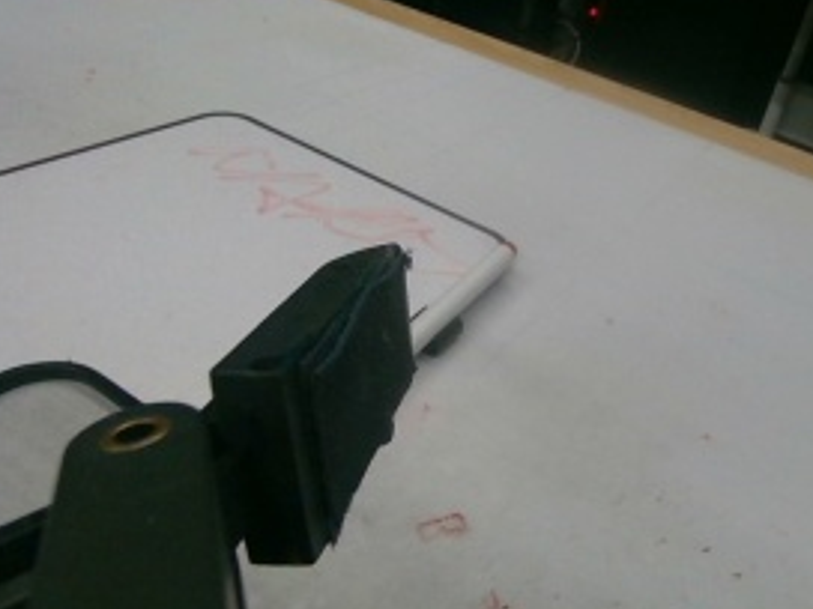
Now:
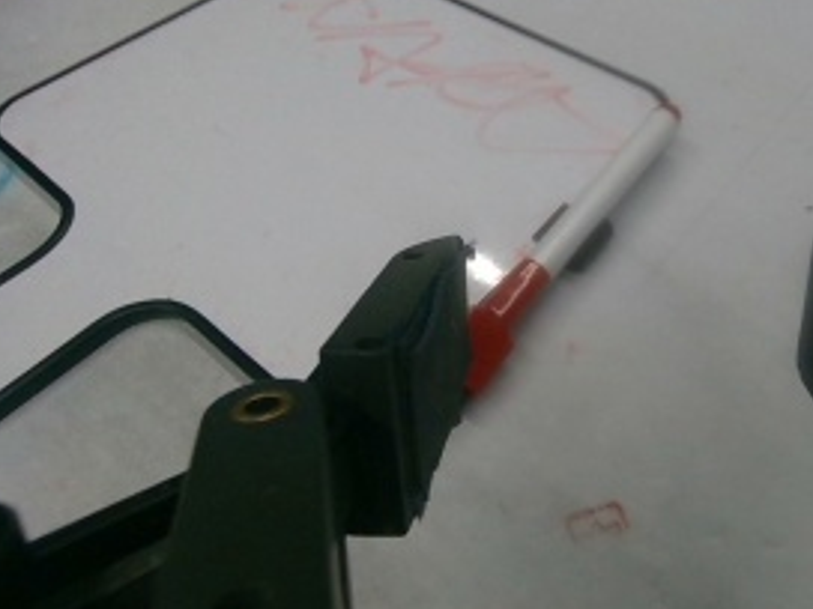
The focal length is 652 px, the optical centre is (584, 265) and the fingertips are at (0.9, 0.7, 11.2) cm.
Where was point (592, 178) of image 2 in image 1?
[446, 290]
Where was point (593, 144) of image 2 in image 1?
[448, 268]
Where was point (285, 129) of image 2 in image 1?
[188, 241]
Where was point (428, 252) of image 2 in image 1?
[355, 263]
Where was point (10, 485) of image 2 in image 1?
out of view
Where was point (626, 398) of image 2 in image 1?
[469, 442]
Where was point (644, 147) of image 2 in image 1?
[489, 269]
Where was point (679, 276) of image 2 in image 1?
[513, 360]
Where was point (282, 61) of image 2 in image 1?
[188, 191]
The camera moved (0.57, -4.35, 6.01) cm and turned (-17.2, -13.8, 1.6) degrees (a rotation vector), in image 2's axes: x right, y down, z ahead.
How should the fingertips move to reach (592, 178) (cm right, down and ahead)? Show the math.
Match in image 1: (446, 290)
Lens distortion: small
Corrected for the turn = (446, 290) rotated by (17.2, 13.8, -1.6) degrees = (602, 93)
Disparity in y = 93 - 178 = -85 px
Pixels from centre = 93 - 265 = -172 px
Depth = (focal length × move down - pixels from centre × move ahead) / disparity = (652 × (-4.35) - (-172) × 6.01) / (-85) = (-2836.2 - (-1033.72)) / (-85) = -1802.48 / (-85) = 21.2 cm
Right of the camera = (x - centre x) × depth / focal length = (592 - 584) × 21.2 / 652 = 0.3 cm
Down from the camera = (y - centre y) × depth / focal length = (178 - 265) × 21.2 / 652 = -2.8 cm
Offset = (right, down, depth) - fingertips = (0.3, -2.8, 21.2) - (0.9, 0.7, 11.2) = (-0.6, -3.5, 10.0) cm
If I closed now, would that point be between the fingertips? no
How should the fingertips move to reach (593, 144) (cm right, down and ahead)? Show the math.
Match in image 1: (448, 268)
Lens distortion: small
Corrected for the turn = (448, 268) rotated by (17.2, 13.8, -1.6) degrees = (603, 69)
Disparity in y = 69 - 144 = -75 px
Pixels from centre = 69 - 265 = -196 px
Depth = (focal length × move down - pixels from centre × move ahead) / disparity = (652 × (-4.35) - (-196) × 6.01) / (-75) = (-2836.2 - (-1177.96)) / (-75) = -1658.24 / (-75) = 22.1 cm
Right of the camera = (x - centre x) × depth / focal length = (593 - 584) × 22.1 / 652 = 0.3 cm
Down from the camera = (y - centre y) × depth / focal length = (144 - 265) × 22.1 / 652 = -4.1 cm
Offset = (right, down, depth) - fingertips = (0.3, -4.1, 22.1) - (0.9, 0.7, 11.2) = (-0.6, -4.8, 10.9) cm
If I closed now, would that point be between the fingertips? no
